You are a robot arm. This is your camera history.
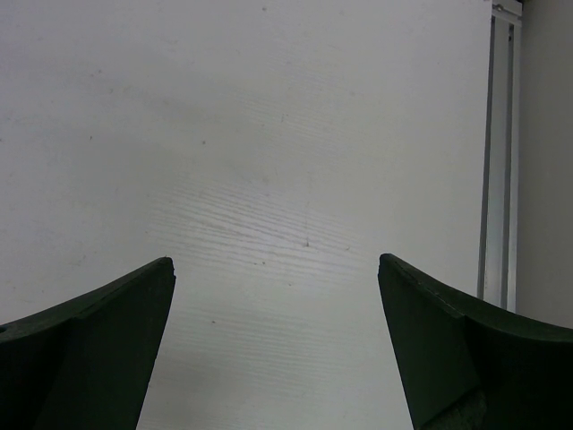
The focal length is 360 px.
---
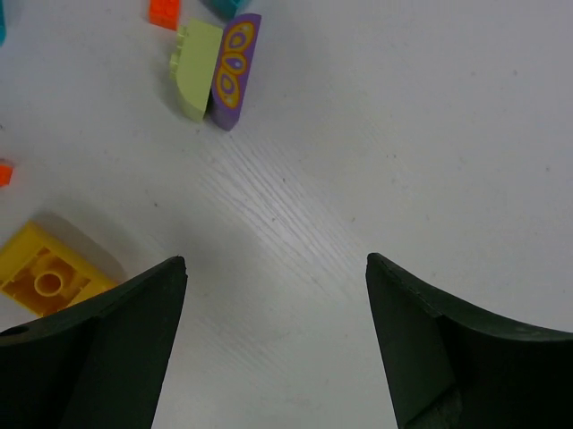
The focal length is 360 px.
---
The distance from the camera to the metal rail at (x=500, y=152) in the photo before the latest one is forty centimetres.
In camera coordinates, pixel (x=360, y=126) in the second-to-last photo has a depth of thirty-five centimetres.
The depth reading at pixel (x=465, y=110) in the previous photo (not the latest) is thirty-eight centimetres.
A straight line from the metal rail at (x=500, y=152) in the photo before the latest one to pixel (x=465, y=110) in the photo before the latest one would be seven centimetres long.
